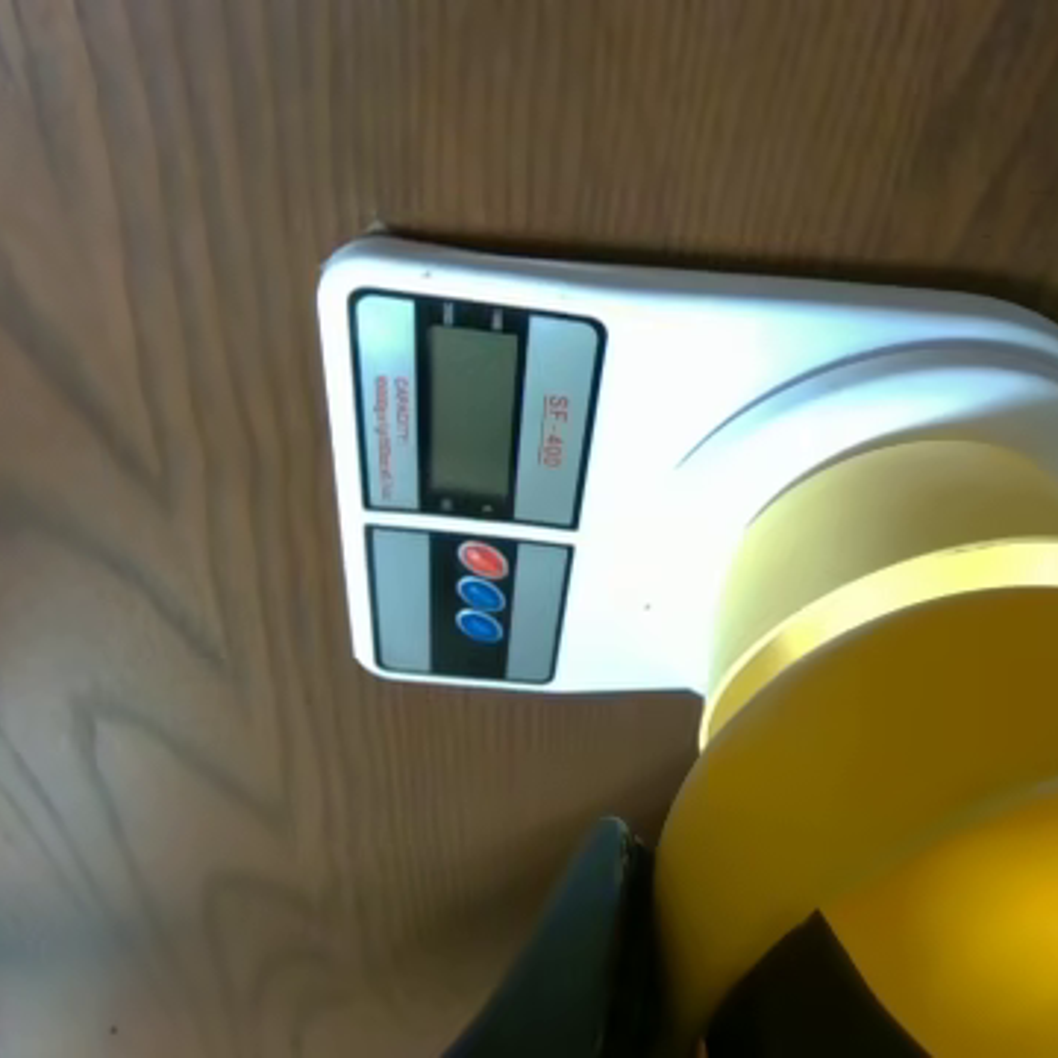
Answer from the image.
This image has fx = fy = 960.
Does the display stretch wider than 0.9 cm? Yes
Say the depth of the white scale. 22.5 cm
